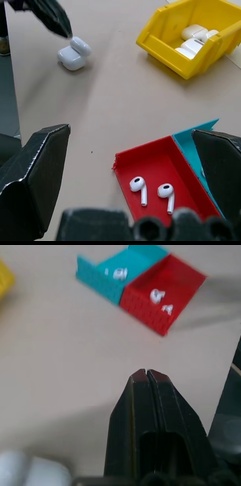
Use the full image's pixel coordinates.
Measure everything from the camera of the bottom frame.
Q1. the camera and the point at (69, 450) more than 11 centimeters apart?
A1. yes

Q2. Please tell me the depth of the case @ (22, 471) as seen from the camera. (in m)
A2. approximately 0.118 meters

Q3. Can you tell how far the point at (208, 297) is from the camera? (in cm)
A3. approximately 33.0 centimeters

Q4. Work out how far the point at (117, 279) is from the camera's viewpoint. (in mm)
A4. approximately 272 millimeters

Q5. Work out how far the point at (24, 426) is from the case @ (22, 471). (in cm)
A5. approximately 3.8 centimeters

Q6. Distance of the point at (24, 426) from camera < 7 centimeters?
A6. no

